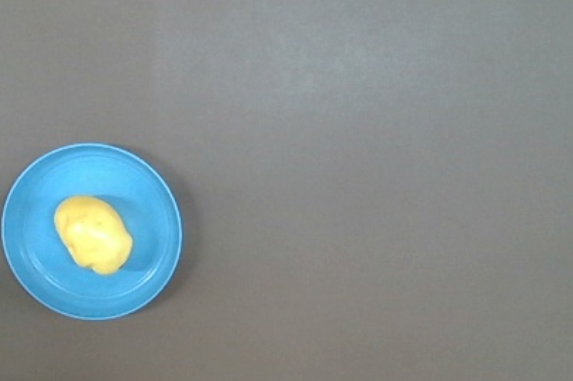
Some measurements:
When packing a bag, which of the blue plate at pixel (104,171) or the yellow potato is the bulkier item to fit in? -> the blue plate
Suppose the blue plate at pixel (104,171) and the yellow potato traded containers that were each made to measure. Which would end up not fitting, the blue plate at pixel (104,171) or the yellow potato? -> the blue plate
